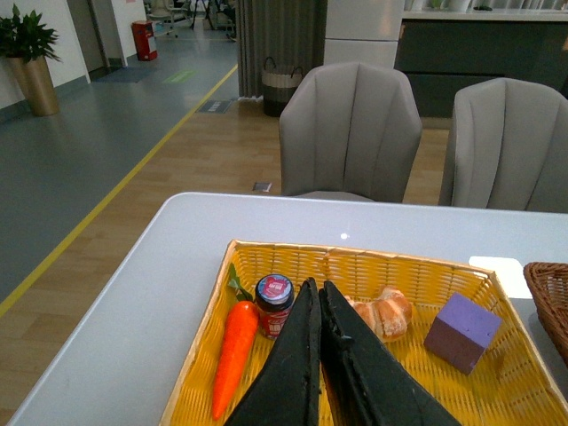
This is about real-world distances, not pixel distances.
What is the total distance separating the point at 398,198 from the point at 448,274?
2.226ft

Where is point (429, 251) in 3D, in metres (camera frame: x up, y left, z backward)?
(-0.059, -0.256, -0.620)

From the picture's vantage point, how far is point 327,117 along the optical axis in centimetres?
113.2

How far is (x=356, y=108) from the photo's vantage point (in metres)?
1.117

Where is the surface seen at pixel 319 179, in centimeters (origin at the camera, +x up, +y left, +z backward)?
(13.5, -12.7, -125.5)

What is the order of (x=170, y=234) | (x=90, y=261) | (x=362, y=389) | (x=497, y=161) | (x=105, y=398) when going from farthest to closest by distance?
(x=90, y=261)
(x=497, y=161)
(x=170, y=234)
(x=105, y=398)
(x=362, y=389)

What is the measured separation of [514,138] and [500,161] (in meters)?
0.068

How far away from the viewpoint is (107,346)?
466 millimetres

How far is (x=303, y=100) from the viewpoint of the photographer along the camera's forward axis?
110.0 cm

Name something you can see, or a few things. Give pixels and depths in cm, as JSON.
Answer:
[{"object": "yellow tray", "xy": [417, 266], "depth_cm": 50.2}]

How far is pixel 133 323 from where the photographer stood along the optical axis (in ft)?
1.631

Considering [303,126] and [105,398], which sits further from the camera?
[303,126]

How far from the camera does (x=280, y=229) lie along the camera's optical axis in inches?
26.81

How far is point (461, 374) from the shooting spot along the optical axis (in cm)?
41.6

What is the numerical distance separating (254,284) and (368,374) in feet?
1.529

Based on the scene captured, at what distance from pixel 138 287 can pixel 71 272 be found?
1.280 metres

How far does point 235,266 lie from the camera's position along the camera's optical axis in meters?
0.498
